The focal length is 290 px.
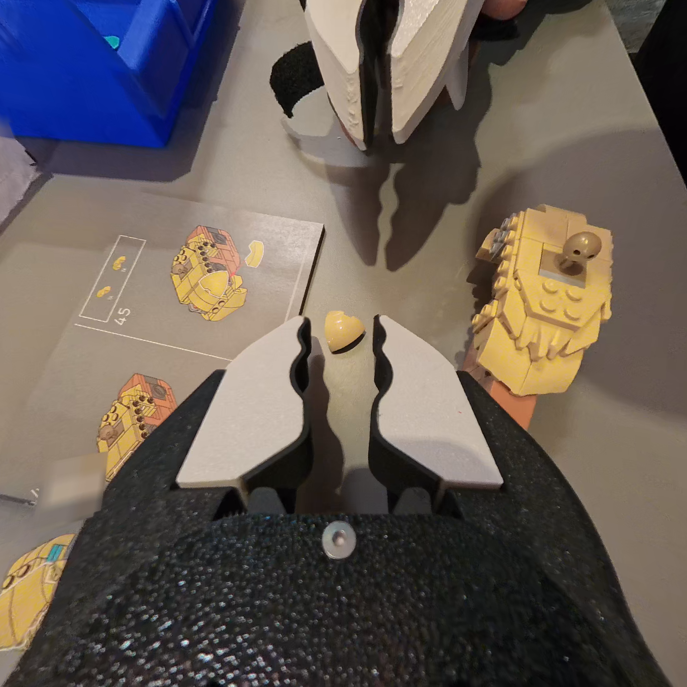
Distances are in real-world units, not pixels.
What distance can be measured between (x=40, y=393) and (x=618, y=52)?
17.26 inches

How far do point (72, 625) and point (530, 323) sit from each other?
0.130 meters

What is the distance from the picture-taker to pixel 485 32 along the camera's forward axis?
0.146 m

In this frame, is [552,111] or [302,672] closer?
[302,672]

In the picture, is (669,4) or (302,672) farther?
(669,4)

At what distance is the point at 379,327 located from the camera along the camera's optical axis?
11.6cm

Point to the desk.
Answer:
(427, 178)

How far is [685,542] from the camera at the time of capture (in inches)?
5.10

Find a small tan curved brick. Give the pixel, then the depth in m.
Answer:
[342,330], 0.148 m

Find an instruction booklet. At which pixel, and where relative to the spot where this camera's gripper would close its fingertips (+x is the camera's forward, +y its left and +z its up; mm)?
(156, 260), offset (31, 112, 39)

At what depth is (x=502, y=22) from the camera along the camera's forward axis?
13.5cm

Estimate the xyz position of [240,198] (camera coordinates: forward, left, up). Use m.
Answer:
(0.187, 0.067, 0.095)

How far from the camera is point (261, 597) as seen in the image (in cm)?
4.3

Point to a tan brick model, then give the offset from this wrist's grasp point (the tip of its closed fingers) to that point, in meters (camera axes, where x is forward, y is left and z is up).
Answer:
(539,316), offset (-0.044, -0.068, -0.001)

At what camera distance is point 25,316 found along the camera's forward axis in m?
0.168

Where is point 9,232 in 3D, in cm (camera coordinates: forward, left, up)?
(18.4, 21.3, 7.1)

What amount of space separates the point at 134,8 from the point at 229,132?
16.1 cm

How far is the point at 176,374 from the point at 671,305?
10.75 inches

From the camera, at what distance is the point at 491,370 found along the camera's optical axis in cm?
10.6

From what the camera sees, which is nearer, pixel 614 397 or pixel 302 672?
pixel 302 672

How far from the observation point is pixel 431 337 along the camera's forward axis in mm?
159
